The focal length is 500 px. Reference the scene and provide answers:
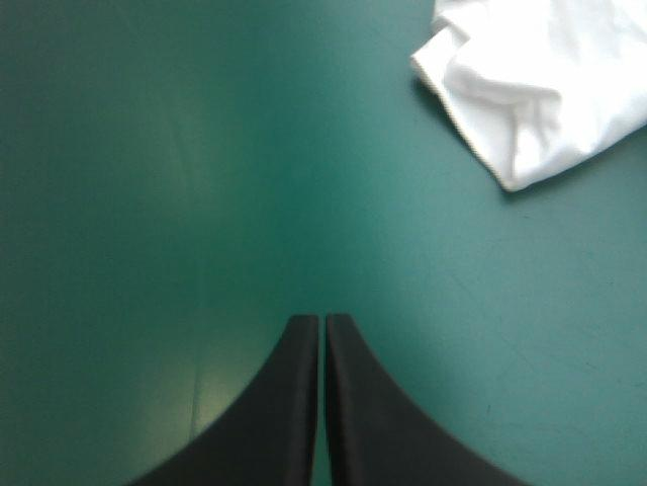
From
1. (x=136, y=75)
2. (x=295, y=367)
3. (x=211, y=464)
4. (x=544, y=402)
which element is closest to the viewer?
(x=211, y=464)

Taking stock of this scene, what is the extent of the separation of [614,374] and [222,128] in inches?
13.81

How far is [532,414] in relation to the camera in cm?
33.8

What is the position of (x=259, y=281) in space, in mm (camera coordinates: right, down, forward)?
(-48, 51, 398)

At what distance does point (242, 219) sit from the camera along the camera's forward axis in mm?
415

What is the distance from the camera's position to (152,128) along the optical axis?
0.453m

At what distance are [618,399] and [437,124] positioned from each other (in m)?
0.232

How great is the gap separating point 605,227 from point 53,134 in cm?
47.1

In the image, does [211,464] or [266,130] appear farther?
[266,130]

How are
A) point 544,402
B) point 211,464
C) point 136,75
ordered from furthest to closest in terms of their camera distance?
point 136,75 > point 544,402 > point 211,464

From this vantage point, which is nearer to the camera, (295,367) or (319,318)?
(295,367)

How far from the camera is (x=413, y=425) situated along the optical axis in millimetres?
73

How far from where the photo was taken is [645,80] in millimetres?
358

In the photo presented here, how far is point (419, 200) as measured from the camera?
39.1cm

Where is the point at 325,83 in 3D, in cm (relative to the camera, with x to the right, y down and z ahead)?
(0.5, -11.7, 43.4)

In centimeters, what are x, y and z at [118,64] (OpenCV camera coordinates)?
(-19.0, -14.6, 47.8)

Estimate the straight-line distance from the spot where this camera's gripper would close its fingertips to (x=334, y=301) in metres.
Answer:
0.265

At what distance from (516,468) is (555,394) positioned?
5.5 cm

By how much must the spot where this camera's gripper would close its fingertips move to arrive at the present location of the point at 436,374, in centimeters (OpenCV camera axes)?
(8.1, 7.9, 23.6)

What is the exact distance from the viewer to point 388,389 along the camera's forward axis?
0.084m

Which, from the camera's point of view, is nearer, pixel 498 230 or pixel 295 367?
pixel 295 367

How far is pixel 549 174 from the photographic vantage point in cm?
36.6

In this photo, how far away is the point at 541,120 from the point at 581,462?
23.5cm

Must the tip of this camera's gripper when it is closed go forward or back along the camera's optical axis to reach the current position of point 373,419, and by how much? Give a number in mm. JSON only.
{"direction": "back", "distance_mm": 46}

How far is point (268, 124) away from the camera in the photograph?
0.434m

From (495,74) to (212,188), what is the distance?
0.246 m

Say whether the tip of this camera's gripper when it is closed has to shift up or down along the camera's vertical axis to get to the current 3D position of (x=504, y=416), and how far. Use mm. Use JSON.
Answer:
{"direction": "down", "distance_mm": 103}
